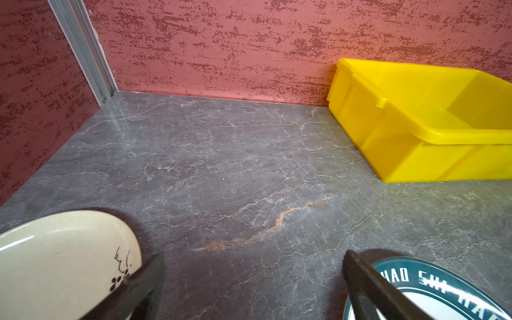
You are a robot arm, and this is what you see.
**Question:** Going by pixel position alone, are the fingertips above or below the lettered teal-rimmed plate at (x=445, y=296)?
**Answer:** above

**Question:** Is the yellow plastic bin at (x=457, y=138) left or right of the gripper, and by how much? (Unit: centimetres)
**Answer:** right 23.9 cm

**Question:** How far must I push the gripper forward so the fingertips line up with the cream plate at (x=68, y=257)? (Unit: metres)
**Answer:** about 0.047 m

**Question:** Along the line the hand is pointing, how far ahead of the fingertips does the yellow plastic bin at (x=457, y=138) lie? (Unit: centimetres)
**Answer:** about 13.6 cm

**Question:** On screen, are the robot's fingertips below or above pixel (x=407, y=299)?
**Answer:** above

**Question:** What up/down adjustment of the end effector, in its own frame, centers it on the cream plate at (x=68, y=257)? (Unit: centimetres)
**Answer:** down 6.3 cm

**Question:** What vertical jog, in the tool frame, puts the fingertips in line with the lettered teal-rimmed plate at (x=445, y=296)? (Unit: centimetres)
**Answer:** down 9.9 cm

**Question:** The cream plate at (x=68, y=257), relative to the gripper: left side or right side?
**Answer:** left

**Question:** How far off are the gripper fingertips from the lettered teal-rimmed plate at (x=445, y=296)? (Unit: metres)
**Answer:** about 0.211 m

